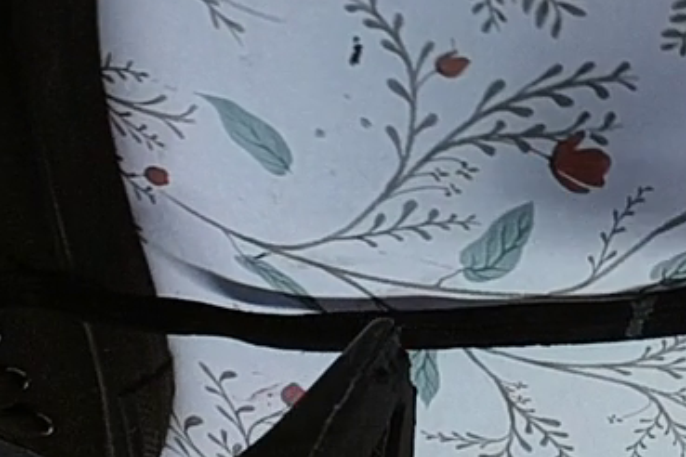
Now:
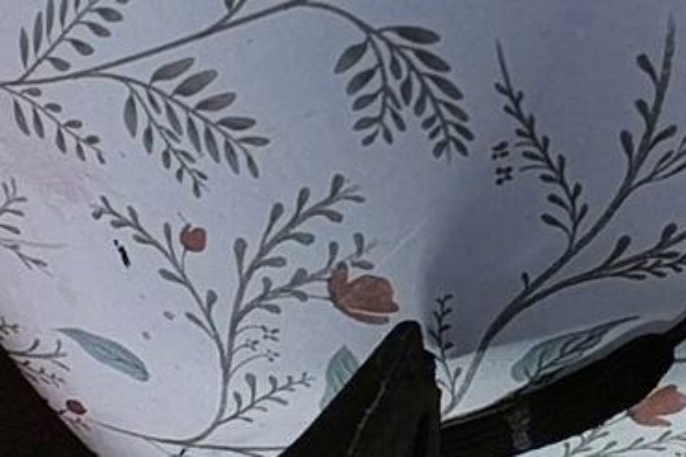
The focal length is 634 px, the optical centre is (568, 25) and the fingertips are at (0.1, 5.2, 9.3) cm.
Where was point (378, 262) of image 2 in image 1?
[612, 142]
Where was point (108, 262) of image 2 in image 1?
[331, 54]
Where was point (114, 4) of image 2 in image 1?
out of view
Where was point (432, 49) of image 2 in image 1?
out of view
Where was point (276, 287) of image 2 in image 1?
[505, 131]
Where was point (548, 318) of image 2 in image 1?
out of view
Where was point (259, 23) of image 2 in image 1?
out of view
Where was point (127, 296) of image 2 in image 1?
[327, 90]
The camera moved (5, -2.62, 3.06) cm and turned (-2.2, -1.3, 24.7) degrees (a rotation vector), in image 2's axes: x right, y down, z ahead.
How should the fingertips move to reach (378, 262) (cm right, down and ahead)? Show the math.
Same point in image 1: (612, 142)
Lens distortion: noticeable, but triangulation still works here
Without the rotation = (612, 142) rotated by (2.2, 1.3, -24.7) degrees = (665, 86)
Shift in x = 665 - 378 = 287 px
Pixels from centre = 665 - 568 = 97 px
Depth = (focal length * move right - pixels from centre * move ahead) / shift = (634 * 5 - 97 * 3.06) / 287 = (3170 - 296.82) / 287 = 2873.18 / 287 = 10.0 cm
Right of the camera ~ -3.2 cm
Down from the camera ~ 4.1 cm
From the fingertips = (right, down, depth) - fingertips = (-3.2, 4.1, 10.0) - (0.1, 5.2, 9.3) = (-3.3, -1.1, 0.7) cm
Would closing now pinch that exact spot? maybe
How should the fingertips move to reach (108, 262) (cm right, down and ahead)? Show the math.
Same point in image 1: (331, 54)
Lens distortion: too large to triangulate
Depth by eye ~ 9.6 cm
Right of the camera ~ -9.1 cm
Down from the camera ~ 4.7 cm
From the fingertips = (right, down, depth) - fingertips = (-9.1, 4.7, 9.6) - (0.1, 5.2, 9.3) = (-9.2, -0.5, 0.3) cm
Would closing now pinch that exact spot? no
